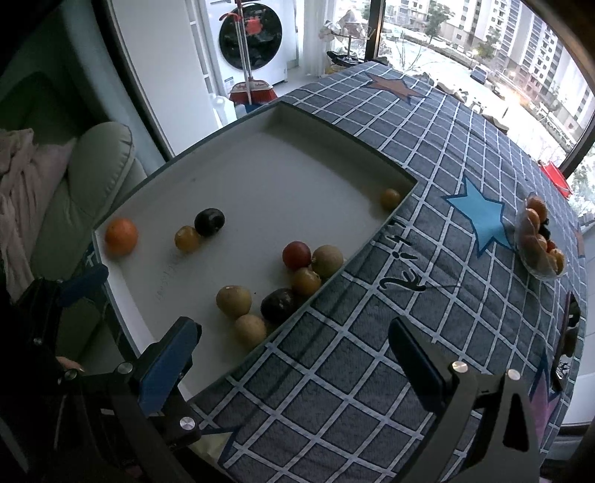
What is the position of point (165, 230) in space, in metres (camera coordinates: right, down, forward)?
(-0.131, -0.024, 0.210)

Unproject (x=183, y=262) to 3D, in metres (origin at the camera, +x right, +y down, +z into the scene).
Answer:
(-0.101, 0.008, 0.196)

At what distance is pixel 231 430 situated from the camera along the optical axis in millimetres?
136

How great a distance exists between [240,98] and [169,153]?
56.5cm

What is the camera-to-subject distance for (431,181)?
237 millimetres

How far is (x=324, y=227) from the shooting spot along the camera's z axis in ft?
0.69

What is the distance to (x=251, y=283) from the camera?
0.615 ft

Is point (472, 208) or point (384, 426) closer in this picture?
point (384, 426)

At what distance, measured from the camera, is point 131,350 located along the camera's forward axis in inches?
6.33

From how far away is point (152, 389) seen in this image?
0.06m

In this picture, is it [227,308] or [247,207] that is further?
[247,207]

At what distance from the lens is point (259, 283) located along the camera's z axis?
188 mm

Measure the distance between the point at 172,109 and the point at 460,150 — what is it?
0.93 m

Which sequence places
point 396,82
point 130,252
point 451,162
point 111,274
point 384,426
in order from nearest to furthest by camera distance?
point 384,426 → point 111,274 → point 130,252 → point 451,162 → point 396,82

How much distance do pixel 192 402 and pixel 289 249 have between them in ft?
0.50

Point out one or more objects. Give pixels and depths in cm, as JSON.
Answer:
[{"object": "shallow white tray", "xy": [283, 175], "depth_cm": 23.6}, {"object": "red fruit", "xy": [297, 255], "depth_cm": 17.6}, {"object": "blue checked tablecloth", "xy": [426, 149], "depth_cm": 26.3}, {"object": "dark plum", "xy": [209, 221], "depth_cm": 18.8}, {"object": "small orange", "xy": [187, 239], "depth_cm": 18.3}, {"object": "large orange", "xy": [120, 235], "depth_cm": 17.9}]

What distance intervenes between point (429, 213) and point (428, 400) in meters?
0.21

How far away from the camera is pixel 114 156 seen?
406 mm
